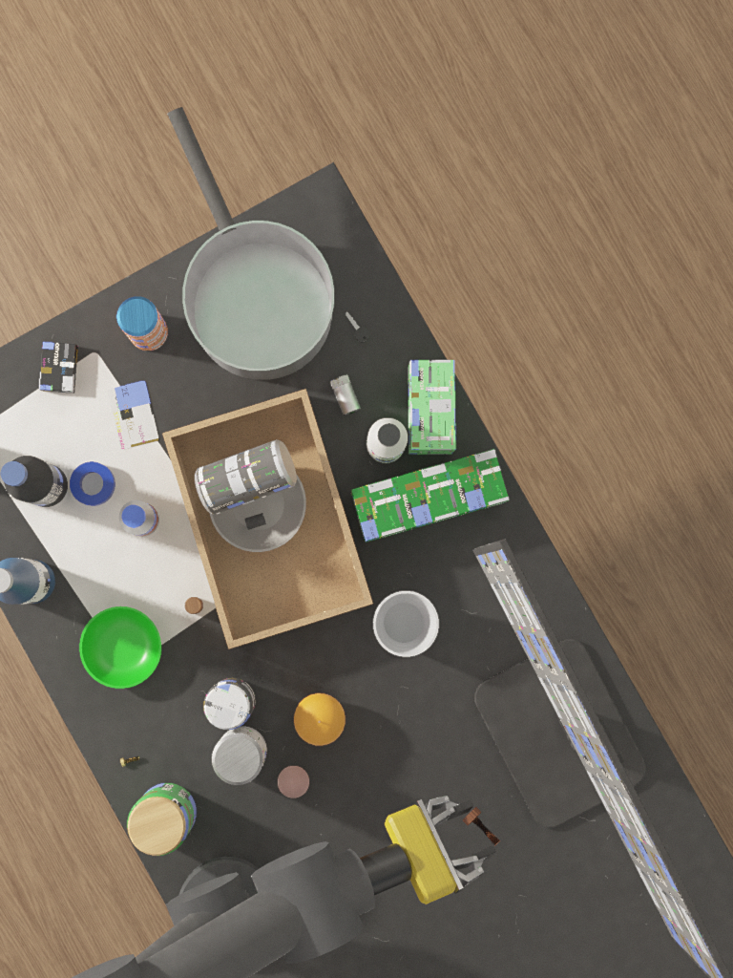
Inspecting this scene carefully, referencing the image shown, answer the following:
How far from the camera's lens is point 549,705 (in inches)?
87.35

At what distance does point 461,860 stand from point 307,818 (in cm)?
32.9

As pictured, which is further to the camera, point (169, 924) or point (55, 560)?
point (169, 924)

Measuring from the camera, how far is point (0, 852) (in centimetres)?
298.5

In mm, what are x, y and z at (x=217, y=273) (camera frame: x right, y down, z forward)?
(-207, -298, 2253)

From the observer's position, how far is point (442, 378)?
85.78 inches

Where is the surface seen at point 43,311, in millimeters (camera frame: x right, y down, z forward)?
(-606, -332, 3049)

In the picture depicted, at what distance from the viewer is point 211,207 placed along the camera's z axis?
2.145 m

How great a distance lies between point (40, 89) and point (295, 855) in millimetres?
1741

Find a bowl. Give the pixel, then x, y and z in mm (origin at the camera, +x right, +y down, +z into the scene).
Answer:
(120, 647), at (-336, 216, 2218)

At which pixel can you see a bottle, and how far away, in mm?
(138, 518), 2127 mm

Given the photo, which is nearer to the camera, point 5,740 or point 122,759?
point 122,759

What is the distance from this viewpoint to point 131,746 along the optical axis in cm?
221.5

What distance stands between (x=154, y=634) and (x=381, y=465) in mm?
387

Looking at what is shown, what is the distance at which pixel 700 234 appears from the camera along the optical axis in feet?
10.109

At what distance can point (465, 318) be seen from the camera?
3.063 metres

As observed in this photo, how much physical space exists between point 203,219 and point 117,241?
6.56 inches

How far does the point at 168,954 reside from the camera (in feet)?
5.860

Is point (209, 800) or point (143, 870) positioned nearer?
point (209, 800)
